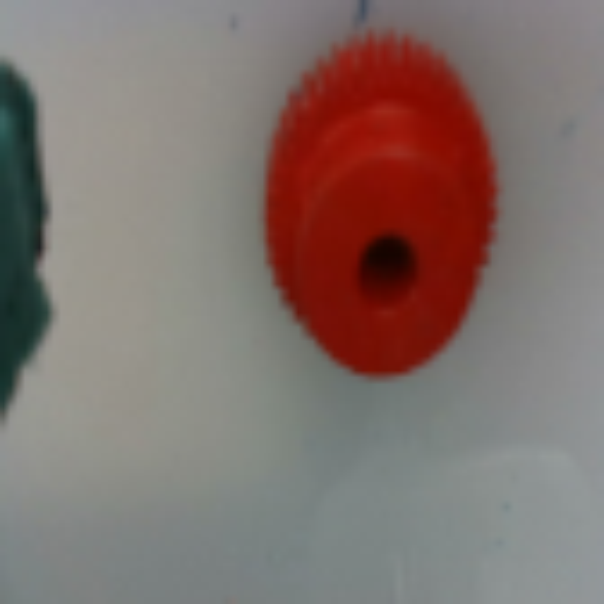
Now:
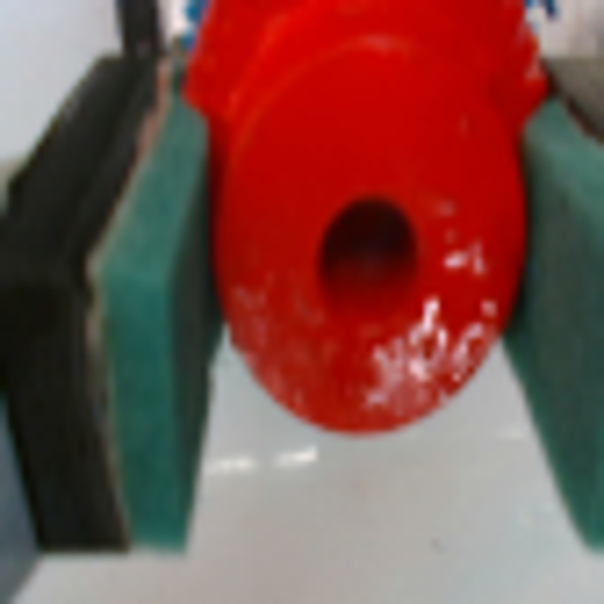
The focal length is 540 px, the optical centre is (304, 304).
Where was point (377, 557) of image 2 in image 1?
out of view
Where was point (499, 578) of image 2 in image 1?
out of view
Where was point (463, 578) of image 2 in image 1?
out of view
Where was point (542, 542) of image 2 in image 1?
out of view
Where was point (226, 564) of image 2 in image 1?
out of view
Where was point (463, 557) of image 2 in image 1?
out of view
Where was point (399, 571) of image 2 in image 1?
out of view
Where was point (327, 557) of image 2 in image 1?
out of view
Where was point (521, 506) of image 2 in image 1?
out of view
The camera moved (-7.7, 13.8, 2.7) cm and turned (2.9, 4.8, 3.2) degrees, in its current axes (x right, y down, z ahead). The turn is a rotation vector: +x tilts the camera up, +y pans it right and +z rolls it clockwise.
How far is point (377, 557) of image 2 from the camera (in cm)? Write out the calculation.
Match in image 1: out of view, so can't triangulate
Depth by eye ≈ 39.6 cm
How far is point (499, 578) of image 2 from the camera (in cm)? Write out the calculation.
Match in image 1: out of view, so can't triangulate
Depth by eye ≈ 39.7 cm
